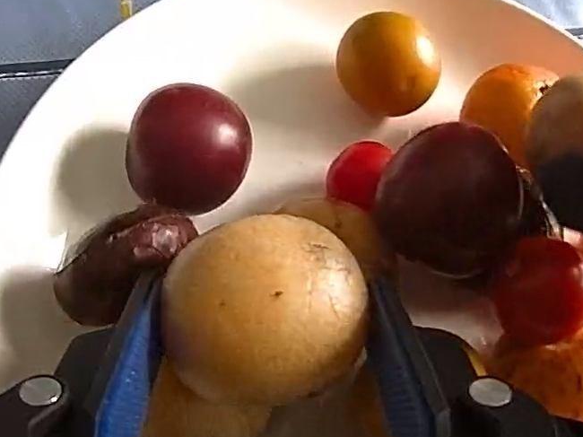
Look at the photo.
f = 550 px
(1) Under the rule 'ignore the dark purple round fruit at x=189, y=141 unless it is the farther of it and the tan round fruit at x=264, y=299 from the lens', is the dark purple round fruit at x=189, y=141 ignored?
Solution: no
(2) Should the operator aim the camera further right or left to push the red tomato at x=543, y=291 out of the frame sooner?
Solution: left
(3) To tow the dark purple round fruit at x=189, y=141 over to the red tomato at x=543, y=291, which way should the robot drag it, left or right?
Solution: right
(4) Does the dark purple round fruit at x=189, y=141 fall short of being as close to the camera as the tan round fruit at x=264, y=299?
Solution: yes
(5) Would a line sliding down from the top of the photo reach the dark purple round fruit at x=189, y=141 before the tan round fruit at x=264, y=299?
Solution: yes
